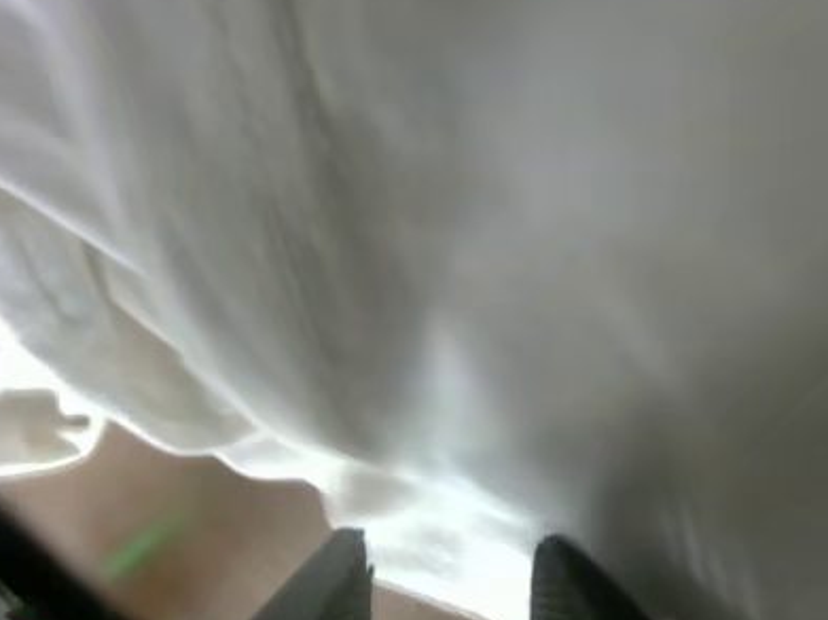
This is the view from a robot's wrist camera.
how far should the hand go to the side and up or down to be in front of the white cloth at (598,238)
Measure in inches. No need to be exact. Leave out the unit. Count left and up as positive.
[-1, 2]

